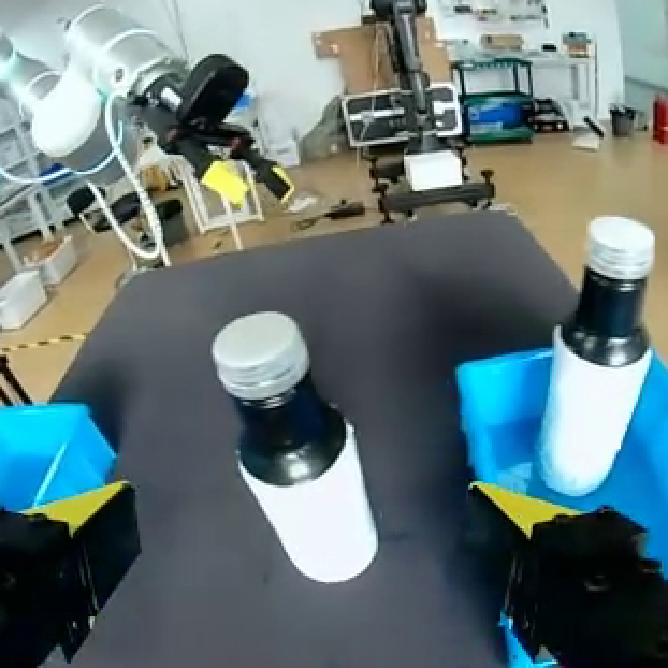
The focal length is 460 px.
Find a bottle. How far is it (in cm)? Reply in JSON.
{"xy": [299, 458], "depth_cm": 21.5}
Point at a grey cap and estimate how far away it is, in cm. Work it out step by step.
Location: (256, 351)
Edge pixels: (218, 369), (304, 341)
Size in pixels = sqrt((304 - 218)^2 + (369 - 341)^2) = 90 px
Actual size ≈ 3.9 cm
Distance = focal length * actual size / size in pixels = 460 * 3.9 / 90 = 19.9 cm
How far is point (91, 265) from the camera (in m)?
2.966
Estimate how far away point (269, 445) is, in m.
0.213
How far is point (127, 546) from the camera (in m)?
0.094
